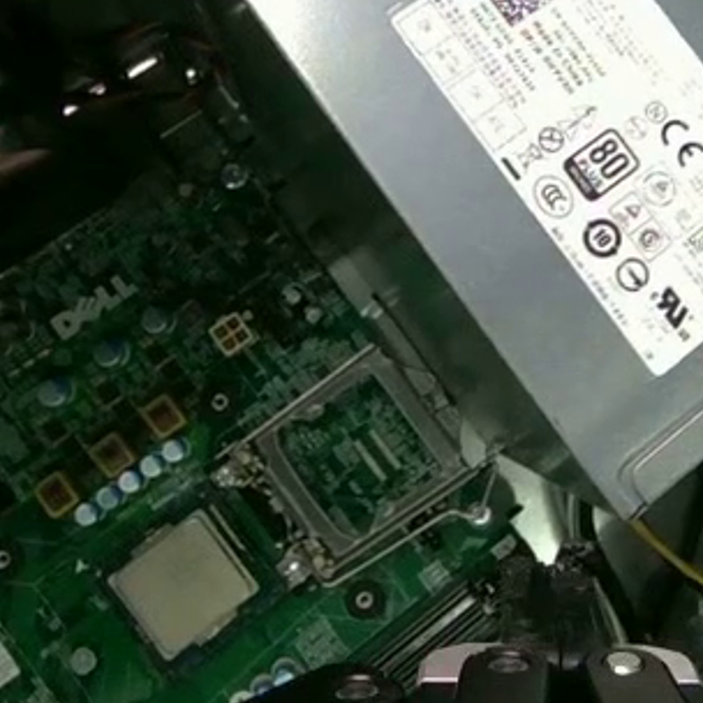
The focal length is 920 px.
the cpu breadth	33 mm
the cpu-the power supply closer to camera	The power supply
